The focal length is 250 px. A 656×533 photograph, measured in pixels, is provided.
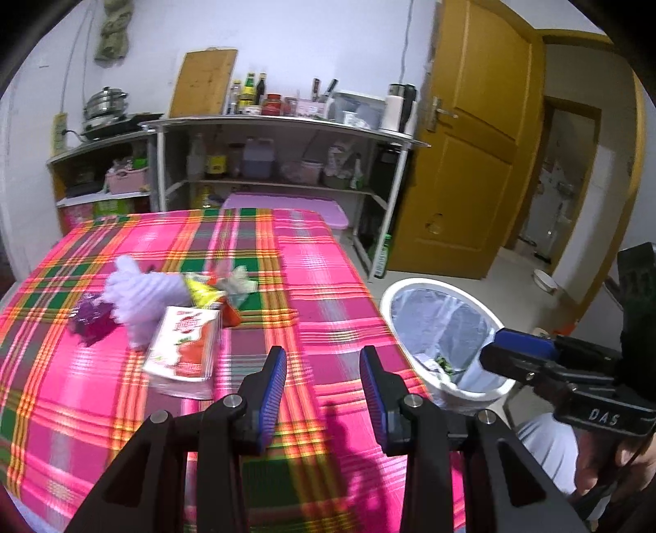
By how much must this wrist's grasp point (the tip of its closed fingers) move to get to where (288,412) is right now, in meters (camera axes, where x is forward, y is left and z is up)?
(0.045, 0.028, -0.062)

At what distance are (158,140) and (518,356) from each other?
1.162 metres

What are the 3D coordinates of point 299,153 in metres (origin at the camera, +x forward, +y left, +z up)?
(1.259, 0.141, 0.736)

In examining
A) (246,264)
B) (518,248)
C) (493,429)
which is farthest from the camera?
(518,248)

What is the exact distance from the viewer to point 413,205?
46.46 inches

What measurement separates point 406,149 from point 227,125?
0.859 meters

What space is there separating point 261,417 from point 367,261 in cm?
128.5

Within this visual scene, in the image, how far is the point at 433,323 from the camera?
0.444 m

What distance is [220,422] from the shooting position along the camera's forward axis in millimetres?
64

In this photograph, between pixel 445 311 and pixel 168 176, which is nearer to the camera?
pixel 445 311

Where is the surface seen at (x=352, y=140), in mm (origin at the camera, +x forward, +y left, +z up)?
(1044, -128, 690)

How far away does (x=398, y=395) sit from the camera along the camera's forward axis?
81 millimetres

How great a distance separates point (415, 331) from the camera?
44.8 centimetres

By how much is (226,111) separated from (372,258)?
111.5 centimetres

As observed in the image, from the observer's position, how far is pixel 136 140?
0.684m

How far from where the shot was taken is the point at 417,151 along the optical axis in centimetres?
101.5

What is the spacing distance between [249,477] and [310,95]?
147.7cm

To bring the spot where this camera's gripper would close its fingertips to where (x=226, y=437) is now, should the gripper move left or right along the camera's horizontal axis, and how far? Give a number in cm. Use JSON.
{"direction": "left", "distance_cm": 2.8}

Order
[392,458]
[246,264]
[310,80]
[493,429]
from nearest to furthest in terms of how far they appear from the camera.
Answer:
1. [493,429]
2. [392,458]
3. [246,264]
4. [310,80]

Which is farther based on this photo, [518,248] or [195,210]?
[518,248]

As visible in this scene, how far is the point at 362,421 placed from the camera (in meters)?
0.178

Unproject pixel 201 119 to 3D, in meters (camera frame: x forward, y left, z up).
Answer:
(0.704, 0.460, 0.625)

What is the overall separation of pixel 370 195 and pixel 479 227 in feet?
2.306

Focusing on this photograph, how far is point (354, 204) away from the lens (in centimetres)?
147.7

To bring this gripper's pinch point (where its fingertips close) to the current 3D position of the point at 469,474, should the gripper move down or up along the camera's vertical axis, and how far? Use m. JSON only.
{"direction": "down", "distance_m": 0.023}

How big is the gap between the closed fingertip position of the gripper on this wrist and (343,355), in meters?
0.109

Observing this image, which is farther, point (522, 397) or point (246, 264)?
point (522, 397)
